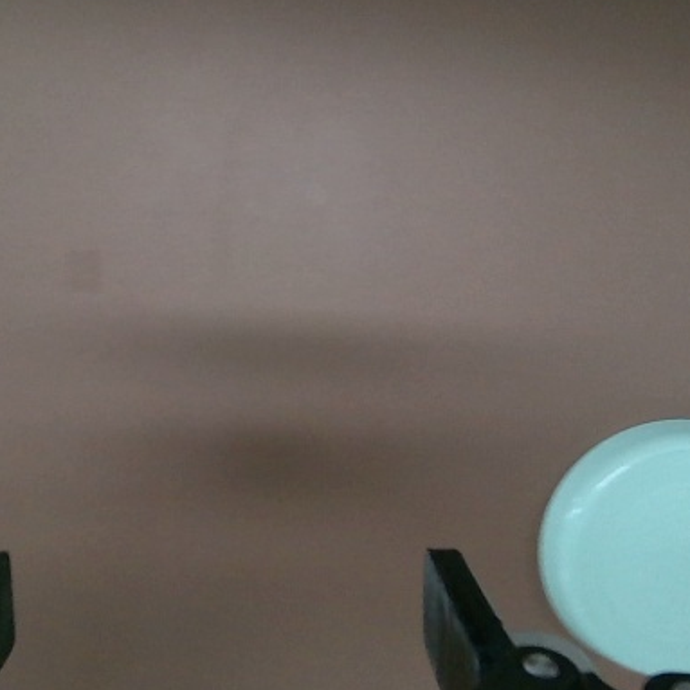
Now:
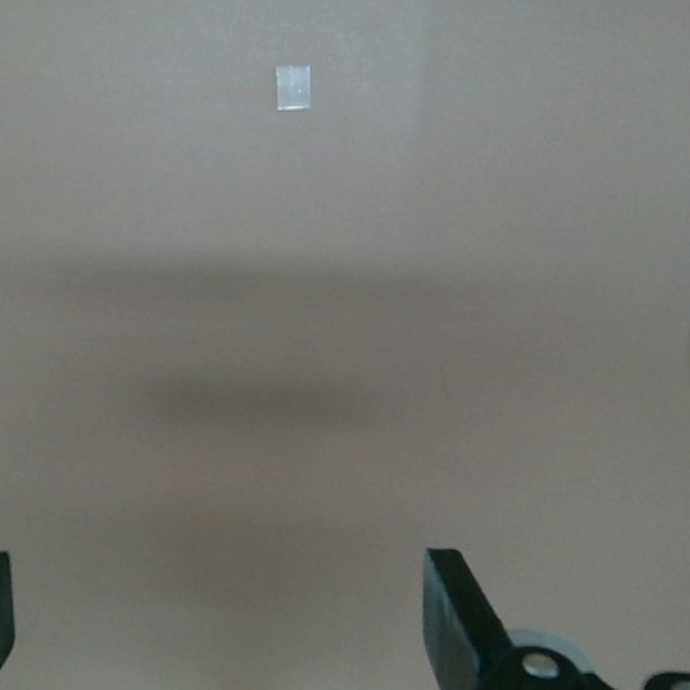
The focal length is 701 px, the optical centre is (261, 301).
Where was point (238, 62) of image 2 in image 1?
[23, 249]
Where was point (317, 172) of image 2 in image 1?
[107, 363]
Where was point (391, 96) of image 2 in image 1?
[182, 286]
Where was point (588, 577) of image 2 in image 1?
out of view
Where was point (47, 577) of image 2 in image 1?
out of view
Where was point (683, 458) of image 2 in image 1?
hidden
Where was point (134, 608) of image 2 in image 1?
out of view
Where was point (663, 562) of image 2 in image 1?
out of view
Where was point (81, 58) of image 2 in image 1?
out of view
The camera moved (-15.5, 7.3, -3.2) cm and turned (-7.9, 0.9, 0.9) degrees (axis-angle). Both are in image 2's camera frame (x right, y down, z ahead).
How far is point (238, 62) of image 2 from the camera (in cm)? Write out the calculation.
In image 1: (23, 249)
Lens distortion: small
Corrected for the turn = (23, 249) rotated by (7.9, -0.9, -0.9) degrees = (4, 154)
Parallax in x = 4 - 238 = -234 px
Pixels from centre = 4 - 261 = -257 px
Depth = (focal length × move right - pixels from centre × move ahead) / parallax = (701 × (-15.5) - (-257) × (-3.2)) / (-234) = (-10865.5 - 822.4) / (-234) = -11687.9 / (-234) = 49.9 cm
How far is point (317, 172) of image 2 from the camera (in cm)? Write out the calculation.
In image 1: (107, 363)
Lens distortion: small
Corrected for the turn = (107, 363) rotated by (7.9, -0.9, -0.9) degrees = (96, 269)
Parallax in x = 96 - 317 = -221 px
Pixels from centre = 96 - 261 = -165 px
Depth = (focal length × move right - pixels from centre × move ahead) / parallax = (701 × (-15.5) - (-165) × (-3.2)) / (-221) = (-10865.5 - 528) / (-221) = -11393.5 / (-221) = 51.6 cm
